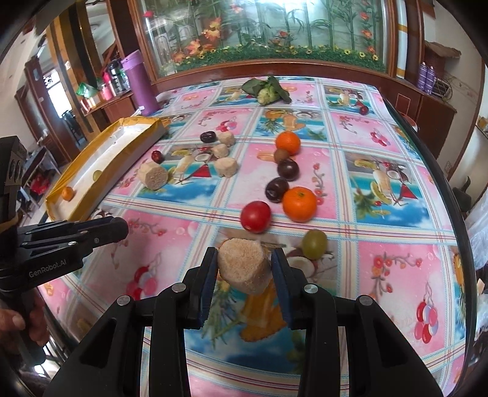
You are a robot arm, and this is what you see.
Would sliding the orange seen at (299,200) rightward in the image start closing the horizontal gap to the purple flask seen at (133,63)?
no
If your gaze crosses the photo side to side and lands on the green round fruit seen at (314,242) earlier than the purple flask, which edge is it heading toward, right or left?
left
Pulled directly away from the camera, would the red tomato seen at (256,214) lead the way ahead of the purple flask?
no
Using a heat-style depth colormap where near is light and far is dark, would the purple flask or the orange seen at (299,200) be the lighter patch? Answer the orange seen at (299,200) or the purple flask.
the orange
